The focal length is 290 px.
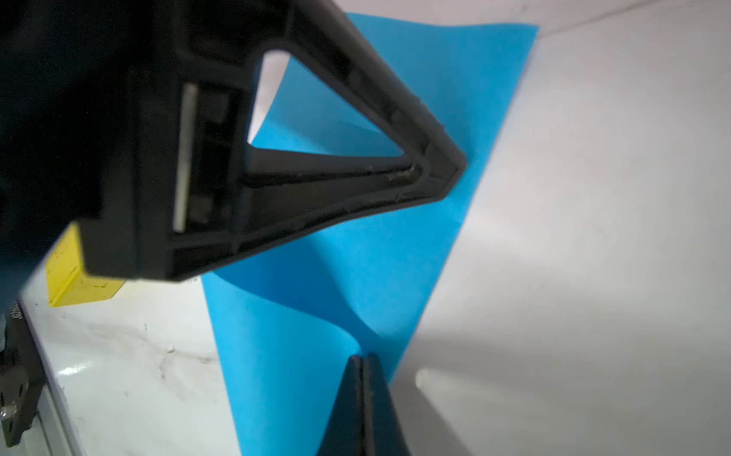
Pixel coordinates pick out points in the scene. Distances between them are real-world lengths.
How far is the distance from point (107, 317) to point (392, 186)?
23.1cm

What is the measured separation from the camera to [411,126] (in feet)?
0.220

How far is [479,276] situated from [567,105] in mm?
51

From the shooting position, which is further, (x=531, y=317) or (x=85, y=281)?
(x=85, y=281)

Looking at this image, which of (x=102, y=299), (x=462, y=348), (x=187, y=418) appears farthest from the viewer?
(x=102, y=299)

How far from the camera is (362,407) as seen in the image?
0.240ft

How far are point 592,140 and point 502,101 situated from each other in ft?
0.084

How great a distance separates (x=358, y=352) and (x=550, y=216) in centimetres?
7.5

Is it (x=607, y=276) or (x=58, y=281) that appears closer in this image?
(x=607, y=276)

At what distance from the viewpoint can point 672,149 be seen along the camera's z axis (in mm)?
68

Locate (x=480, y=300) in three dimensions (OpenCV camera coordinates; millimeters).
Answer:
(34, 20, 88)

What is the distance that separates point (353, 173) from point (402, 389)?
0.225 feet

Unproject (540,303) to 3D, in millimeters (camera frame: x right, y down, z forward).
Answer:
(48, 19, 81)

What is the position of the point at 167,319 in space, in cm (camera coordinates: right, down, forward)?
(-11.2, 4.8, 16.4)

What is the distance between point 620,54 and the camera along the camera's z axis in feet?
0.238

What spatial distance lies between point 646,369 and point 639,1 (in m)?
0.086

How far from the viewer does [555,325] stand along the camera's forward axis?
7.9cm

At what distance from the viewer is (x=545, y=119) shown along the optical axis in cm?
8.0

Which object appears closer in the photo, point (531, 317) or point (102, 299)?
point (531, 317)

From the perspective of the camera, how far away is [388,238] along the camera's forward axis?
10.2 centimetres

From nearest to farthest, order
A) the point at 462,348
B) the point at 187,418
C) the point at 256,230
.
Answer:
the point at 256,230
the point at 462,348
the point at 187,418

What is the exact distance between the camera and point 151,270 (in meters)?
0.057

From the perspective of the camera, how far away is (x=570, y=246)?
7.7 centimetres
